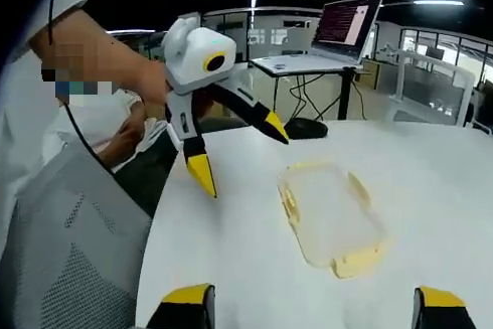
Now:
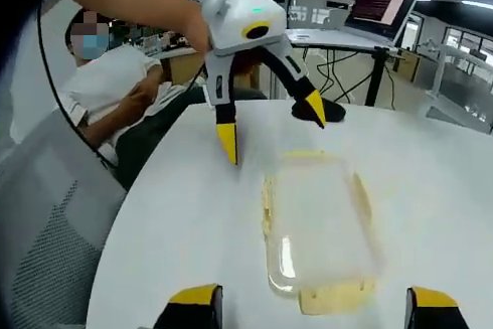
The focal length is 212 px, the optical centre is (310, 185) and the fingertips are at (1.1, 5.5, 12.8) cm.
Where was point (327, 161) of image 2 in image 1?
[323, 167]
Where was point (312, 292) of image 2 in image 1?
[343, 258]
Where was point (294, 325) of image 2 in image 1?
[330, 286]
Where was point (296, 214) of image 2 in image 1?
[312, 208]
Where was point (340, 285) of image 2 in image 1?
[359, 251]
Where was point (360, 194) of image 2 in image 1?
[357, 187]
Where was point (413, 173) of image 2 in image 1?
[393, 168]
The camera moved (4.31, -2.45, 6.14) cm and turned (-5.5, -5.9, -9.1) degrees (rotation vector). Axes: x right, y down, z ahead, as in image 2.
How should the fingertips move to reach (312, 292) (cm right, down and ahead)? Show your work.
In image 1: (343, 258)
Lens distortion: too large to triangulate
Depth by eye: about 15.6 cm
Right of the camera: about 0.2 cm
Down from the camera: about 8.6 cm
Offset = (right, down, depth) - fingertips = (0.2, 8.6, 15.6) - (1.1, 5.5, 12.8) = (-0.9, 3.1, 2.8) cm
Is that point where the fingertips would close? no
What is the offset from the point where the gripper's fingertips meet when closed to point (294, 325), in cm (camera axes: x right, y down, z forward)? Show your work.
In image 1: (330, 286)
Lens distortion: too large to triangulate
Depth by eye: about 14.5 cm
Right of the camera: about -1.3 cm
Down from the camera: about 11.4 cm
Offset = (right, down, depth) - fingertips = (-1.3, 11.4, 14.5) - (1.1, 5.5, 12.8) = (-2.4, 5.9, 1.7) cm
Is that point where the fingertips would close? no
